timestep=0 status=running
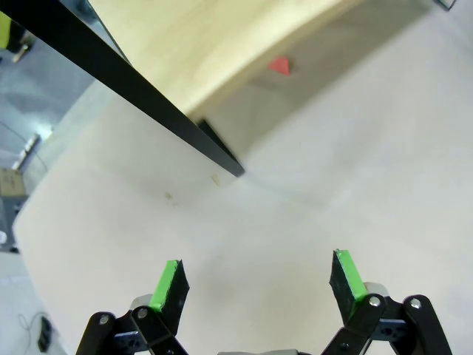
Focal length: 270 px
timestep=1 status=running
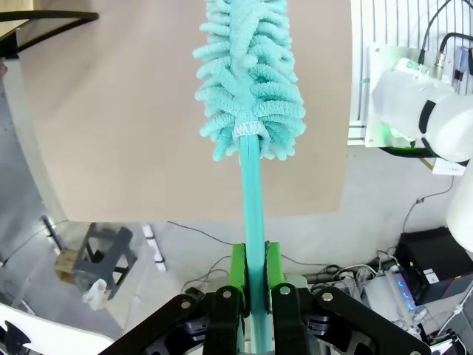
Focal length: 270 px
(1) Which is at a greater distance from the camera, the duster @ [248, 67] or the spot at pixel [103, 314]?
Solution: the spot at pixel [103, 314]
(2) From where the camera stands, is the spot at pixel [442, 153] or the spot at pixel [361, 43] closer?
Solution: the spot at pixel [442, 153]
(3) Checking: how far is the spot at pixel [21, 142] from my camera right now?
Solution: 139.8 cm
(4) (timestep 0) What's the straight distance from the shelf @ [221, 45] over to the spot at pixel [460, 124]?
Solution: 29.4 cm
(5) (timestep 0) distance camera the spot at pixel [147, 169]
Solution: 31.4 cm
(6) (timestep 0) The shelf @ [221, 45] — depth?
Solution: 13.1 cm
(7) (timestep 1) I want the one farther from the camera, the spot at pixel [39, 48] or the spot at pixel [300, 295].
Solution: the spot at pixel [39, 48]
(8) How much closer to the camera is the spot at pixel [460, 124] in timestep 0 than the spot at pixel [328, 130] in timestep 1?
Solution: 18.9 cm
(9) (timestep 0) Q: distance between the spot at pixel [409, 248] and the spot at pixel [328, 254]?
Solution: 9.2 cm
